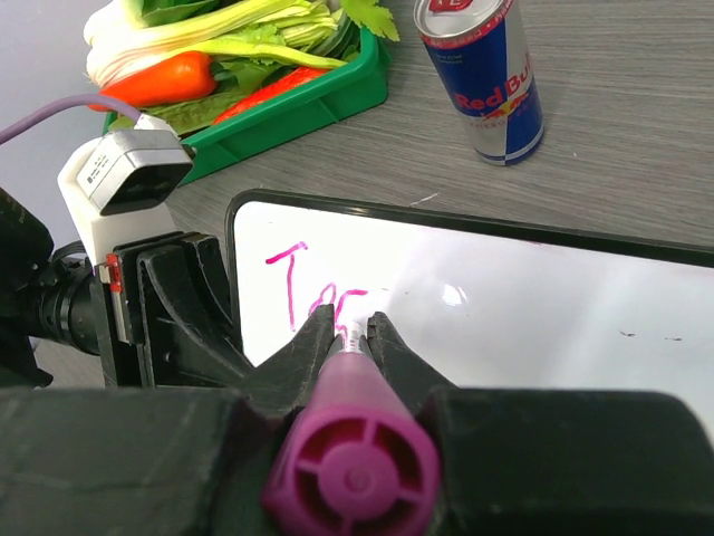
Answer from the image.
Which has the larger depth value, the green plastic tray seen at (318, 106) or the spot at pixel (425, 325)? The green plastic tray seen at (318, 106) is farther.
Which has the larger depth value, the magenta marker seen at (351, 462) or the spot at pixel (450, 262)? The spot at pixel (450, 262) is farther.
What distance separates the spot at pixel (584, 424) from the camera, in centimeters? Maybe 3.2 centimeters.
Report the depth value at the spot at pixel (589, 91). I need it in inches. It's 12.2 inches away.
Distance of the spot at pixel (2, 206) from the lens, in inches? I'd say 9.1 inches.
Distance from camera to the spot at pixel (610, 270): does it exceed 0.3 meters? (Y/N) N
